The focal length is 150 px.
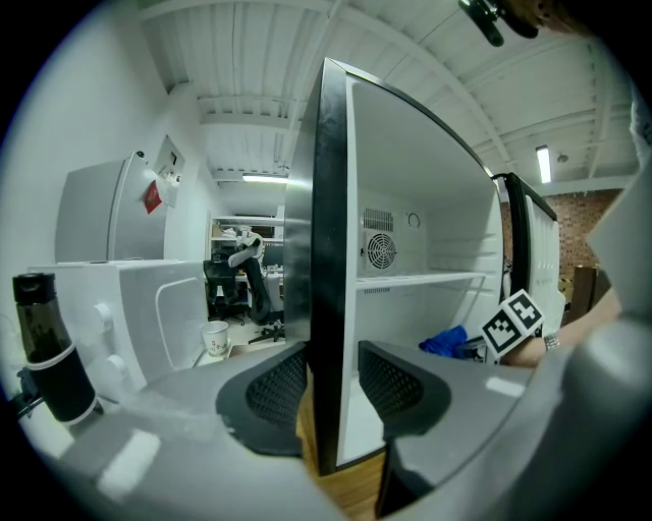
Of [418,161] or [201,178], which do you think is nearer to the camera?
[418,161]

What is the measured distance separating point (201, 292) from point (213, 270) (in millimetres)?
2232

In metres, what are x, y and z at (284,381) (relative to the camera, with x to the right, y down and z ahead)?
(-0.026, 0.064, 0.071)

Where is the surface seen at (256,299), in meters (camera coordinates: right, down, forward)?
(-0.808, 0.382, 1.536)

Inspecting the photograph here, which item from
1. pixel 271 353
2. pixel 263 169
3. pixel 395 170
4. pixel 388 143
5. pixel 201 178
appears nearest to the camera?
pixel 271 353

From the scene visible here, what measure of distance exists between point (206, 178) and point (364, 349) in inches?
144.62

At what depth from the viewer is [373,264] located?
336 millimetres

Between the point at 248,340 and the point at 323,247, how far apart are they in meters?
2.22

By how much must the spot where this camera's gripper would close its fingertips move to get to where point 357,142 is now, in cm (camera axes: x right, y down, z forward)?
(2.7, -21.8, 6.5)

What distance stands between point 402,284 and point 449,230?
31.2 centimetres

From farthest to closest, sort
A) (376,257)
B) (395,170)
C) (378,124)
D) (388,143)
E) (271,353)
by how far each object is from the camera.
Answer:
(376,257) → (395,170) → (388,143) → (378,124) → (271,353)

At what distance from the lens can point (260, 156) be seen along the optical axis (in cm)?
237.6

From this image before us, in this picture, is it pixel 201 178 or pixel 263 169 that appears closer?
pixel 201 178

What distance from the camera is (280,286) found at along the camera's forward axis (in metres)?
1.55

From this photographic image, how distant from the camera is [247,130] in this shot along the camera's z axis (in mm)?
1704

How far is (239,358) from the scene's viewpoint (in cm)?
6.7

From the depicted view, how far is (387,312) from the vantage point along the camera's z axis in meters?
0.37

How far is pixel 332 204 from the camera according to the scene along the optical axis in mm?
85

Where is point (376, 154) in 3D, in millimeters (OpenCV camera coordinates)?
(69, -169, 200)

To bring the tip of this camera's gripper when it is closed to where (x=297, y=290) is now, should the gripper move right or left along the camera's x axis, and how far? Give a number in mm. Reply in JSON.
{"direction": "left", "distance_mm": 33}

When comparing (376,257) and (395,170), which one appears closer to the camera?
(395,170)

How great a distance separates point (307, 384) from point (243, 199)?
13.931 feet

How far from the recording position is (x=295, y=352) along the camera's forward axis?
3.28 inches

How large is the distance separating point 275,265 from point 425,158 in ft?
9.44

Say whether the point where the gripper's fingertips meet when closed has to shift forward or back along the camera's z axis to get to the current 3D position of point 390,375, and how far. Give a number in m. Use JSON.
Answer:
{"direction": "back", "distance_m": 0.044}

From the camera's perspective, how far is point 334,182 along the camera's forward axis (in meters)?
0.08

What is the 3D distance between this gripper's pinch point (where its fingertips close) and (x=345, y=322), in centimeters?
2.5
